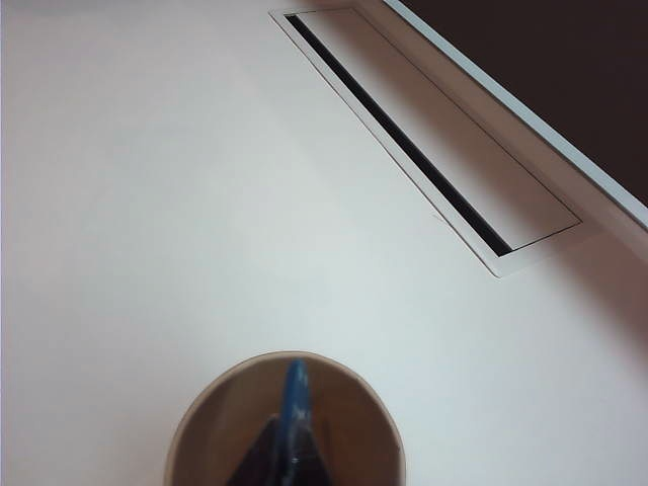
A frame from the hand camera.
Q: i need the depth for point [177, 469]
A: 140 mm
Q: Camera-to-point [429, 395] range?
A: 260 mm
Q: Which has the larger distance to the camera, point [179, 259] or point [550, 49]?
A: Point [550, 49]
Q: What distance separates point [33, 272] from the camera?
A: 276 mm
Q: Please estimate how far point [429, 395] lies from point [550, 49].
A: 305 mm
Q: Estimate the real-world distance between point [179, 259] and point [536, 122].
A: 359 mm
